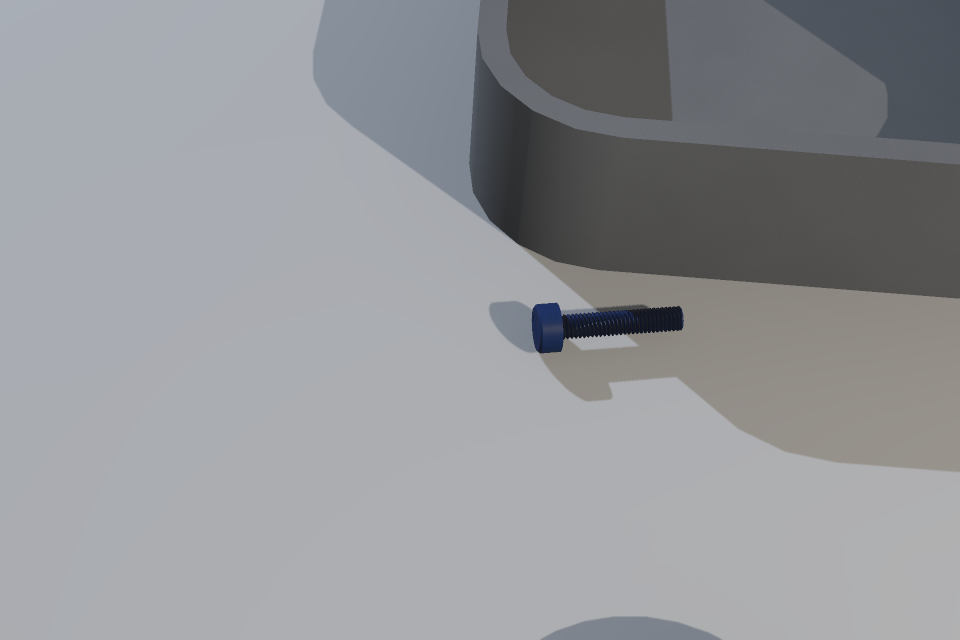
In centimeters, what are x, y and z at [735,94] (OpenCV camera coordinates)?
(7.1, -6.3, 33.9)

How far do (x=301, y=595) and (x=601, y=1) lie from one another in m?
0.206

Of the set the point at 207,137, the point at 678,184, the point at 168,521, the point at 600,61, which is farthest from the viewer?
the point at 600,61

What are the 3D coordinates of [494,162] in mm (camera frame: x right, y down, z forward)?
(3, -38, 292)

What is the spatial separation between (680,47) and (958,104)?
0.079m

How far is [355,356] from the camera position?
0.278 m

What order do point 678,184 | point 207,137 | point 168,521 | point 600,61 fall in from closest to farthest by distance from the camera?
point 168,521 → point 678,184 → point 207,137 → point 600,61

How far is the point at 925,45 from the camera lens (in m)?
0.357

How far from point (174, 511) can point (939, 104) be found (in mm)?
235

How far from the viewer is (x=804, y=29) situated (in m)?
0.359

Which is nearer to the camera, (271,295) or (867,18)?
(271,295)

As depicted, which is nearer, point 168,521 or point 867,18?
point 168,521

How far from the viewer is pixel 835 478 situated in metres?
0.264

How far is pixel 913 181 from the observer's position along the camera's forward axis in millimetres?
270

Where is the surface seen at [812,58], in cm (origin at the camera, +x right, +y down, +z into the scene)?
(9.6, -7.6, 35.0)

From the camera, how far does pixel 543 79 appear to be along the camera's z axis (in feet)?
1.110

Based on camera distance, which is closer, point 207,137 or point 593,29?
point 207,137

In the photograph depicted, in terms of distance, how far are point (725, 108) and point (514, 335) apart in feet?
0.327

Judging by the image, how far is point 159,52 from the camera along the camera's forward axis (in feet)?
1.121

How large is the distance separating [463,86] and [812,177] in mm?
110

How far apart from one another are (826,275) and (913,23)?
0.372ft

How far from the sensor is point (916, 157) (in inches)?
10.46

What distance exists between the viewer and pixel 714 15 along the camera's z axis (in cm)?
36.1
